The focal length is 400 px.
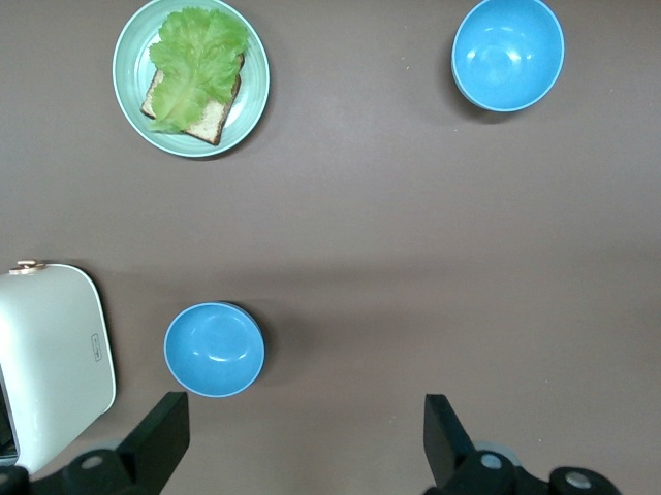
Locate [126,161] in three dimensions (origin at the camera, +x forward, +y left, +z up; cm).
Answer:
(54.3, 28.3, 12.4)

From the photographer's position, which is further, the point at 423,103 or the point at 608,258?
the point at 608,258

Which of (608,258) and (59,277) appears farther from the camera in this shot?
(608,258)

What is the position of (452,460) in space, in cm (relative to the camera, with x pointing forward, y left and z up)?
(11.4, -3.4, -6.0)

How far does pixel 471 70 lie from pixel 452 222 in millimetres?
199

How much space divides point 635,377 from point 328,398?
462 mm

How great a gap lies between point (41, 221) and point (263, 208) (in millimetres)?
314

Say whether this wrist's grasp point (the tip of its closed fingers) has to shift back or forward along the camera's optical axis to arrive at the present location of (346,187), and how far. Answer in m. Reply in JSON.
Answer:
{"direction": "forward", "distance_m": 0.385}

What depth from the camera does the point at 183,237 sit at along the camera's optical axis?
1.843ft

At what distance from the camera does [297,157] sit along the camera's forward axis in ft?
1.780

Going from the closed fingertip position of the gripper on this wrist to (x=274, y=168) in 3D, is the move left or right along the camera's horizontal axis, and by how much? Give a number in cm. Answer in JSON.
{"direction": "left", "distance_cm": 7.1}

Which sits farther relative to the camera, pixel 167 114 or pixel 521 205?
pixel 521 205

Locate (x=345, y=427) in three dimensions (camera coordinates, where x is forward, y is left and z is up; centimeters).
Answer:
(61.1, -1.8, -26.9)

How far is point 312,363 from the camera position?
1.949 ft

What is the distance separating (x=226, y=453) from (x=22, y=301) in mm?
361

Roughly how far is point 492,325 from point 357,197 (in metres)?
0.271

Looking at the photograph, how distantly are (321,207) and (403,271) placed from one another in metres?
0.147

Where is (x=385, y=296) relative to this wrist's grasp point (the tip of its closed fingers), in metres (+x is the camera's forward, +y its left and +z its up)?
(0.412, -0.085, -0.002)

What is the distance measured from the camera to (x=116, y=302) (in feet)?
1.896

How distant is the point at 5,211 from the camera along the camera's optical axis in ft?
1.822

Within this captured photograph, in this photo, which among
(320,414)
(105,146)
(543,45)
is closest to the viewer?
(543,45)

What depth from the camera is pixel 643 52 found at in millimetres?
519

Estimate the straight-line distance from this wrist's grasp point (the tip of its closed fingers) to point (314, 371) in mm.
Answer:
448

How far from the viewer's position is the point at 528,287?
1.879 ft

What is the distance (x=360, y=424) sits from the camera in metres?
0.611

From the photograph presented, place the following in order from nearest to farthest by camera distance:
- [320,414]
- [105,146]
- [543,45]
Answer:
[543,45] < [105,146] < [320,414]

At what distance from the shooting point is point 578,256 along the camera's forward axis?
1.853 feet
